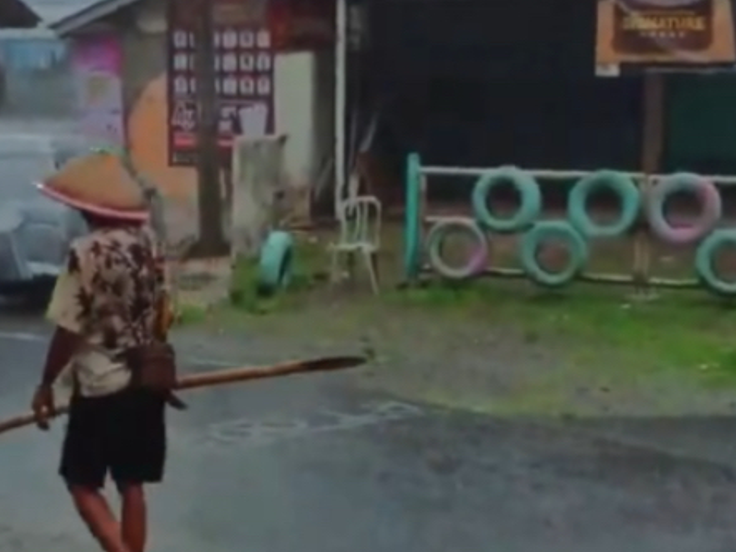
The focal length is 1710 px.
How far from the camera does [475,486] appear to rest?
834 centimetres

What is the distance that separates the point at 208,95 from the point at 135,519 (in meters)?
12.0

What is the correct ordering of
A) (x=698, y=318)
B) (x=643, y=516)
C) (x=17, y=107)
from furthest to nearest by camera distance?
(x=17, y=107), (x=698, y=318), (x=643, y=516)

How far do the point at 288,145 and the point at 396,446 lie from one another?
10.8 m

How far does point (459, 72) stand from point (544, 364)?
7849mm

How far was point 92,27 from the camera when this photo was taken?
24.8 m

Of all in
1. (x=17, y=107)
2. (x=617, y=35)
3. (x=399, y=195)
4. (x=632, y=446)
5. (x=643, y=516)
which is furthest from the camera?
(x=17, y=107)

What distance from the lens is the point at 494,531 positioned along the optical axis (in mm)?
7462

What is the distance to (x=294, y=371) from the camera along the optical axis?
6523 millimetres

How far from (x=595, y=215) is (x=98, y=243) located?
37.2 feet

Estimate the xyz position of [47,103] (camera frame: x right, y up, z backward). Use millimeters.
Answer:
(-9169, 4904, -50254)

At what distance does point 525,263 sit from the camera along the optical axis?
13946 millimetres

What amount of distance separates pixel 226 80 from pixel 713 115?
7.00 metres

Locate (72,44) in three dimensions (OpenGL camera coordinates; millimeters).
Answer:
(-4307, 3373, -25635)

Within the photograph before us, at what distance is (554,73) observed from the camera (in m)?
18.7

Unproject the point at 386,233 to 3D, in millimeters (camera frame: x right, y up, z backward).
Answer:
(189, 429, -17546)

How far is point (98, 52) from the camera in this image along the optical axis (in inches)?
995

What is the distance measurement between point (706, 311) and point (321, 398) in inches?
154

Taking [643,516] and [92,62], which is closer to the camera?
[643,516]

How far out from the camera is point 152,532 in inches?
291

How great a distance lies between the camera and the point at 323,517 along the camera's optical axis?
765cm

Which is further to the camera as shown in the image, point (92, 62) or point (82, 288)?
point (92, 62)

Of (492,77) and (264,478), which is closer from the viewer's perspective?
(264,478)
